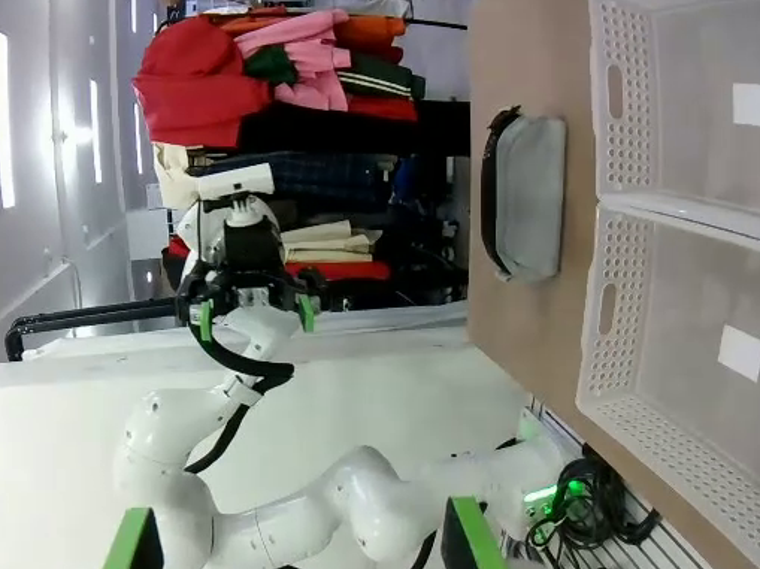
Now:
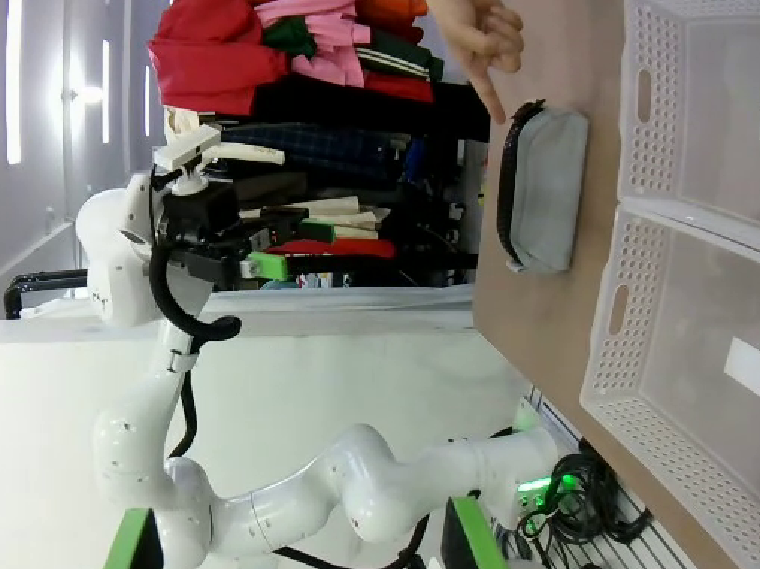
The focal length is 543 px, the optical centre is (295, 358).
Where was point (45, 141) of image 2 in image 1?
[38, 183]
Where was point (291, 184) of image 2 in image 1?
[282, 212]
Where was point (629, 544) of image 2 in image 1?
[639, 545]
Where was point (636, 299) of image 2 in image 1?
[625, 297]
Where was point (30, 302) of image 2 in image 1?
[31, 344]
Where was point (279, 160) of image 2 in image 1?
[269, 189]
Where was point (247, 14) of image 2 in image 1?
[227, 45]
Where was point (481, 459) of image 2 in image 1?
[486, 471]
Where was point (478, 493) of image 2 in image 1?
[485, 505]
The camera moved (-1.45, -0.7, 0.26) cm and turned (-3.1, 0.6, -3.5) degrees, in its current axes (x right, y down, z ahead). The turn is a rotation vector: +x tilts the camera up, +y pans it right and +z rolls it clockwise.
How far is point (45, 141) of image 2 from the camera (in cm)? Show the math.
Same point in image 1: (38, 183)
Lens distortion: too large to triangulate
Estimated depth ≈ 333.4 cm
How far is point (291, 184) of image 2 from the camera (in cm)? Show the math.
Same point in image 1: (282, 212)
Lens distortion: small
Corrected for the turn = (282, 212) rotated by (3.1, -0.6, 3.5) degrees = (286, 179)
Shift in x = 286 - 291 = -5 px, too small to triangulate
Estimated depth ≈ 176.6 cm
